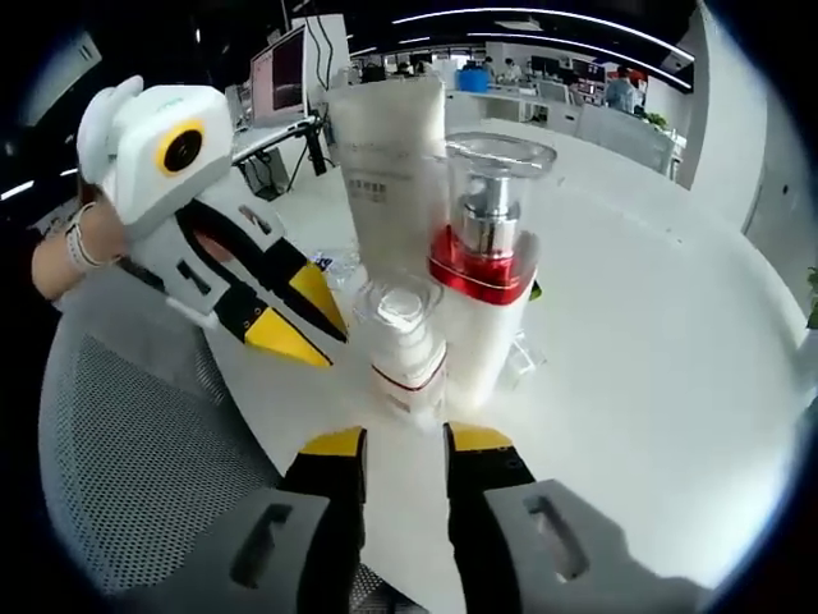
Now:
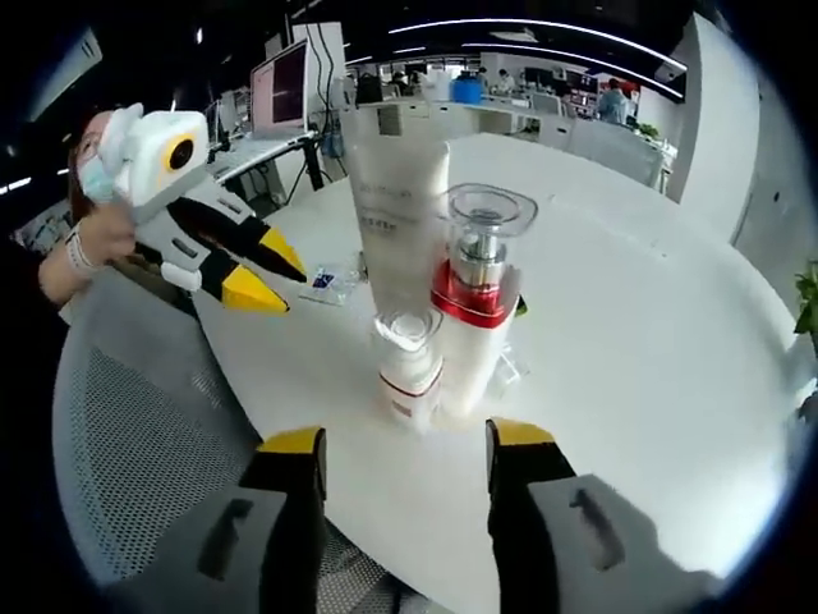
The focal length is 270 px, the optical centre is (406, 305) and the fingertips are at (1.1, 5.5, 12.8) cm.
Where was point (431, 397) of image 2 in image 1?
[432, 390]
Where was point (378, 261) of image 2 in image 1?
[370, 231]
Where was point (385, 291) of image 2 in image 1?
[380, 267]
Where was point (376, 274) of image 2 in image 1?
[368, 247]
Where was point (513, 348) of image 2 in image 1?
[526, 336]
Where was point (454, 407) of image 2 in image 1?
[460, 401]
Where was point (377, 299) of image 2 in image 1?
[372, 277]
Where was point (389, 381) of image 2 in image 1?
[382, 373]
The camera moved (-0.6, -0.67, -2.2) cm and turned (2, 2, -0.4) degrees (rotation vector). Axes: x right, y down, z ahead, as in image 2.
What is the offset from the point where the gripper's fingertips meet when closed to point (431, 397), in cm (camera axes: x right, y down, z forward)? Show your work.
Match in image 1: (432, 390)
Lens distortion: small
Corrected for the turn = (432, 390) rotated by (-2, -2, 0.4) degrees = (422, 400)
Parallax in x = 422 - 431 = -9 px, too small to triangulate
Estimated depth ≈ 14.5 cm
Right of the camera ≈ 1.4 cm
Down from the camera ≈ 5.1 cm
Offset = (right, down, depth) - fingertips = (1.4, 5.1, 14.5) - (1.1, 5.5, 12.8) = (0.3, -0.4, 1.7) cm
Would closing now pinch that exact spot? no
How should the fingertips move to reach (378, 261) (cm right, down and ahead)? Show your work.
Match in image 1: (370, 231)
Lens distortion: small
Corrected for the turn = (370, 231) rotated by (-2, -2, 0.4) degrees = (361, 240)
Parallax in y = 240 - 261 = -21 px
Pixels from centre = 240 - 305 = -65 px
Depth = (focal length · move down - pixels from centre · move ahead) / parallax = (270 · (-0.67) - (-65) · (-2.2)) / (-21) = (-180.9 - 143) / (-21) = -323.9 / (-21) = 15.4 cm
Right of the camera = (x - centre x) · depth / focal length = (378 - 406) · 15.4 / 270 = -1.6 cm
Down from the camera = (y - centre y) · depth / focal length = (261 - 305) · 15.4 / 270 = -2.5 cm
Offset = (right, down, depth) - fingertips = (-1.6, -2.5, 15.4) - (1.1, 5.5, 12.8) = (-2.7, -8.0, 2.6) cm
Would closing now pinch that exact spot? no
